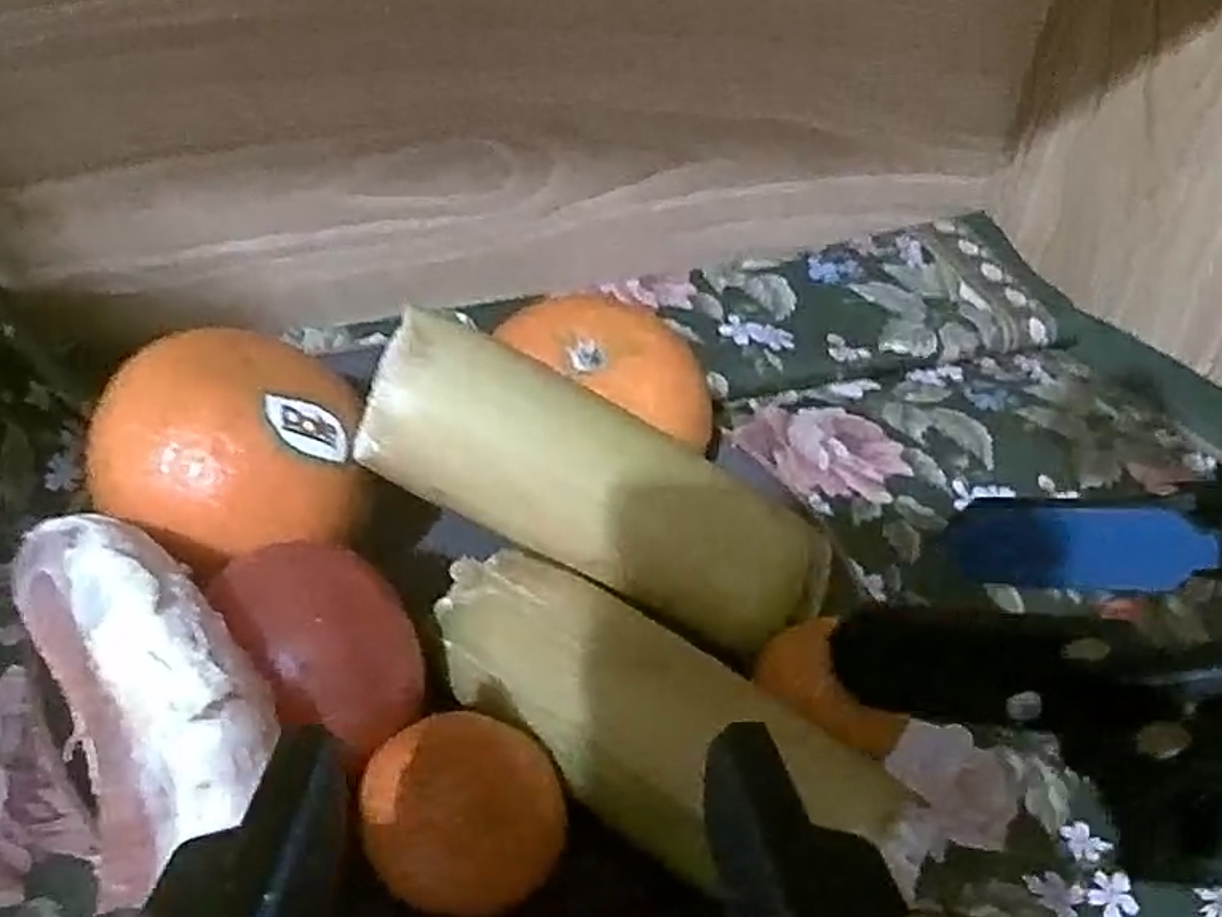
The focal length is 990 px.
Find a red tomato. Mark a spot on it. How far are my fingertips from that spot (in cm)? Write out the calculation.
Where the fingertips would meet: pixel (523, 758), depth ≈ 13.1 cm
Red tomato: pixel (318, 619), depth ≈ 17.0 cm
Ahead = object depth − fingertip depth = 17.0 − 13.1 = 3.9 cm
Right of the fingertips ≈ -3.6 cm
Down from the fingertips ≈ -1.4 cm
Straight-line distance = √(ahead² + right² + down²) = √(3.9² + (-3.6)² + (-1.4)²) = 5.5 cm
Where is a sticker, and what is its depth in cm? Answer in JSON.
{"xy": [301, 425], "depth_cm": 19.7}
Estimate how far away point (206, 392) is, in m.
0.194
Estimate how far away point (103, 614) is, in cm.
14.9
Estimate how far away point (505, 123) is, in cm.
32.0
